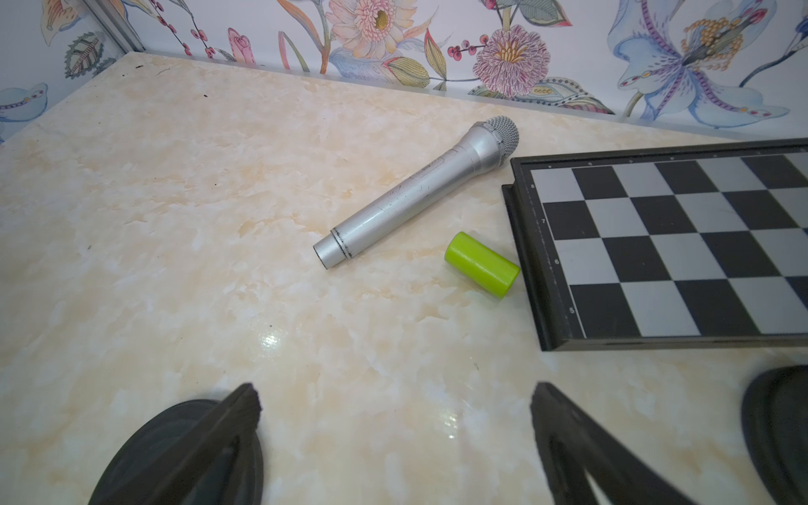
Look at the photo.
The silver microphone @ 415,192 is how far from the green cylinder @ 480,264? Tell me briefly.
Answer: The Euclidean distance from the green cylinder @ 480,264 to the silver microphone @ 415,192 measures 3.5 in.
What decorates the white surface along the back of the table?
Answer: It is decorated with colourful flowers, leaves and berries.
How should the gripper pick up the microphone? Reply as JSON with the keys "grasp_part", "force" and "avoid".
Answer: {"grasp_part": "middle of the handle", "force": "gentle but firm", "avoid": "pressing on the mesh head"}
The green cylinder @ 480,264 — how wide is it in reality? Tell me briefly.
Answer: From the image, the width of the green cylinder @ 480,264 is estimated at 1.2 in.
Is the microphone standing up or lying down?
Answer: Lying down
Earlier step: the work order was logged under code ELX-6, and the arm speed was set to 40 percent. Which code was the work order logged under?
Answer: The work order was logged under code ELX-6.
